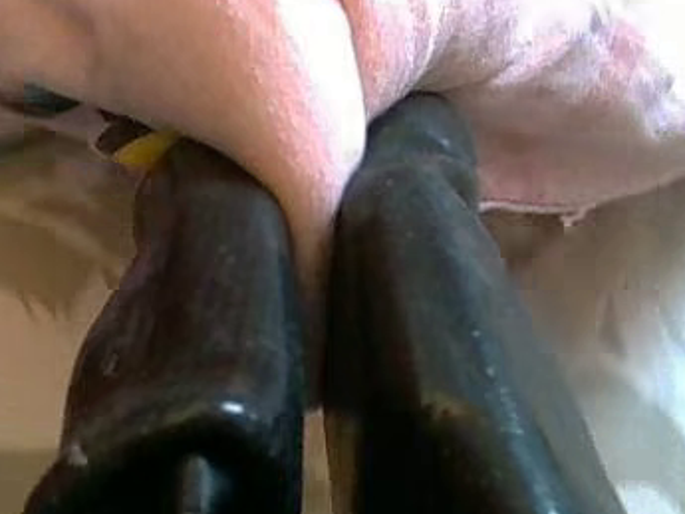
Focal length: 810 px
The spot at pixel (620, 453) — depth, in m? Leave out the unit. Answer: 0.221
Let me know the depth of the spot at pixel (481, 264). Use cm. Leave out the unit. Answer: 6.3
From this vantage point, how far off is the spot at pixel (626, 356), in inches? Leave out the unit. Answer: 9.2
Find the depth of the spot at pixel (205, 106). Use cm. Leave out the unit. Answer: 6.8
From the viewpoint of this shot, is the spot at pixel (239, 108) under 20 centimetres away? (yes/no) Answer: yes
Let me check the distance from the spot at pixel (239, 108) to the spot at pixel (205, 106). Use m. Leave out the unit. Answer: 0.003
